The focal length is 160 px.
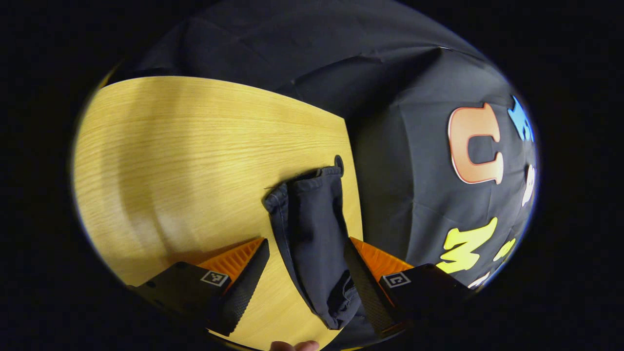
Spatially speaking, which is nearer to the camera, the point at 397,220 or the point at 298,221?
the point at 298,221

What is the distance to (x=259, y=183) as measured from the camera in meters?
0.154

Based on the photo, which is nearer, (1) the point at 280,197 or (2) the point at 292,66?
(1) the point at 280,197

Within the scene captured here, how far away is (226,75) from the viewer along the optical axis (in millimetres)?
389

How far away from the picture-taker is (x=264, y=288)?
0.130 meters

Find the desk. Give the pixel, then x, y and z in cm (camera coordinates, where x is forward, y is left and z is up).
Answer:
(185, 161), at (8.7, 9.3, 1.6)

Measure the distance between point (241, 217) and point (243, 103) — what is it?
0.132 metres

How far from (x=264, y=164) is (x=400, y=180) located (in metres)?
0.429

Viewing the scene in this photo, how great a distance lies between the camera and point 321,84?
1.571 ft

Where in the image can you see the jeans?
[312,239]

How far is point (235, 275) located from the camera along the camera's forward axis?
0.235 ft

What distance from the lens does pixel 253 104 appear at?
0.150 meters

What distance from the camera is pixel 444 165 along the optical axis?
34.9 cm

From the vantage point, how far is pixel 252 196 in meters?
0.143

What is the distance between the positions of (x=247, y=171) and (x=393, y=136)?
436 millimetres

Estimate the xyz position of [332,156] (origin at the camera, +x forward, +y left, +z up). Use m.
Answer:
(0.340, -0.047, 0.059)

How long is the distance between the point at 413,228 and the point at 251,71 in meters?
0.856

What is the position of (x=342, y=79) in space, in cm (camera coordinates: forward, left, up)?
(43.8, -11.2, 40.2)

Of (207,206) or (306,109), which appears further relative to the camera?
(306,109)
